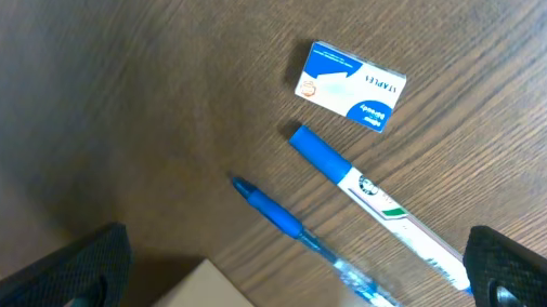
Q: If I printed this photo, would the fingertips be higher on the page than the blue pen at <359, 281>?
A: yes
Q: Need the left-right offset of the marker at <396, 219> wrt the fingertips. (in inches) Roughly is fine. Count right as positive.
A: +2
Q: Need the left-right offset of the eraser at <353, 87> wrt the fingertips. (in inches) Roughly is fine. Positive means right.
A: +1
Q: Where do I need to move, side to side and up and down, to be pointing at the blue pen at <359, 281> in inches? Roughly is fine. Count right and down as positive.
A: (+2, +5)
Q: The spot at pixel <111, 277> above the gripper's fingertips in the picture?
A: no
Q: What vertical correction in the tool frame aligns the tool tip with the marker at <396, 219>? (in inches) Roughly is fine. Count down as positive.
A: +3
